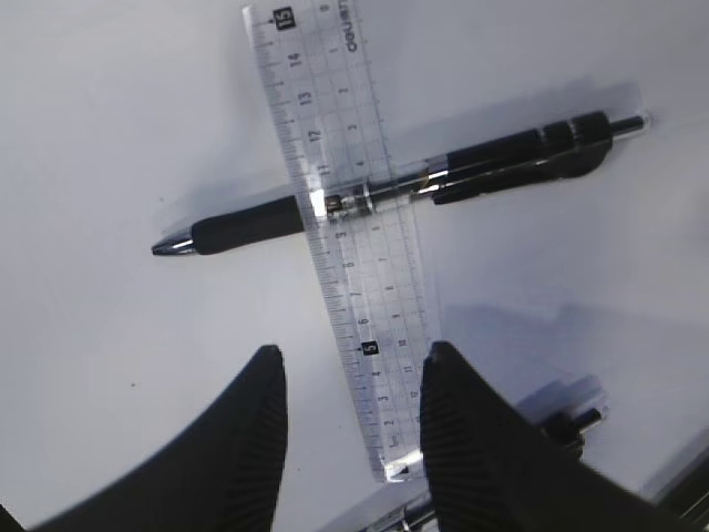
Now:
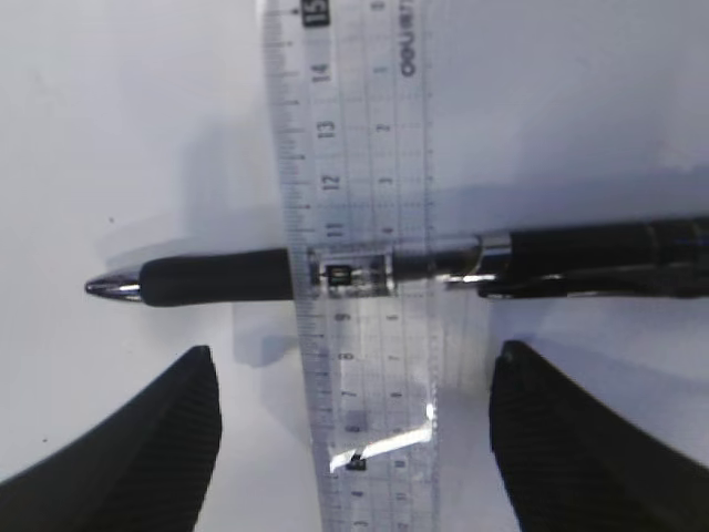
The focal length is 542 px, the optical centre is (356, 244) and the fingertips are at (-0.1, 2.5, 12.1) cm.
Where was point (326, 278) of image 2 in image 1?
[324, 208]
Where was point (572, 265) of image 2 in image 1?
[491, 168]
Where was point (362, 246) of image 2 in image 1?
[345, 179]
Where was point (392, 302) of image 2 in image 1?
[373, 217]
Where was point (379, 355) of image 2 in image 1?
[372, 259]
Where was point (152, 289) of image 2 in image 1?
[201, 239]
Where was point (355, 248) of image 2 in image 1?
[340, 182]
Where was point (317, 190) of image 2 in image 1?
[306, 142]
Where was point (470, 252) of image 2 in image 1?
[421, 171]
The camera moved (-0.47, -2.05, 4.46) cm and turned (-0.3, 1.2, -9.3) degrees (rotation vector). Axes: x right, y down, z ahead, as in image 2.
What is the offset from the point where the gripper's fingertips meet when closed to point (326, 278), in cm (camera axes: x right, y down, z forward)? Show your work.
In image 1: (324, 208)
Lens distortion: small
With the camera's turn undone = (324, 208) rotated by (0.3, -1.2, 9.3) degrees = (319, 199)
Disparity in y = 199 − 278 = -79 px
Pixels from centre = 199 − 244 = -45 px
Depth = (focal length × move down − pixels from centre × move ahead) ÷ disparity = (542 × (-2.05) − (-45) × 4.46) ÷ (-79) = (-1111.1 − (-200.7)) ÷ (-79) = -910.4 ÷ (-79) = 11.5 cm
Right of the camera = (x − centre x) × depth ÷ focal length = (326 − 356) × 11.5 ÷ 542 = -0.6 cm
Down from the camera = (y − centre y) × depth ÷ focal length = (278 − 244) × 11.5 ÷ 542 = 0.7 cm
From the fingertips = (right, down, depth) − fingertips = (-0.6, 0.7, 11.5) − (-0.1, 2.5, 12.1) = (-0.5, -1.8, -0.6) cm
Would the fingertips close on that exact spot? no
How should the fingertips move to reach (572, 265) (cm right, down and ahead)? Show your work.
In image 1: (491, 168)
Lens distortion: small
With the camera's turn undone = (491, 168) rotated by (0.3, -1.2, 9.3) degrees = (490, 187)
Disparity in x = 490 − 572 = -82 px
Pixels from centre = 490 − 356 = 134 px
Depth = (focal length × move right − pixels from centre × move ahead) ÷ disparity = (542 × (-0.47) − 134 × 4.46) ÷ (-82) = (-254.74 − 597.64) ÷ (-82) = -852.38 ÷ (-82) = 10.4 cm
Right of the camera = (x − centre x) × depth ÷ focal length = (572 − 356) × 10.4 ÷ 542 = 4.1 cm
Down from the camera = (y − centre y) × depth ÷ focal length = (265 − 244) × 10.4 ÷ 542 = 0.4 cm
From the fingertips = (right, down, depth) − fingertips = (4.1, 0.4, 10.4) − (-0.1, 2.5, 12.1) = (4.2, -2.1, -1.7) cm
Would the fingertips close on that exact spot? no
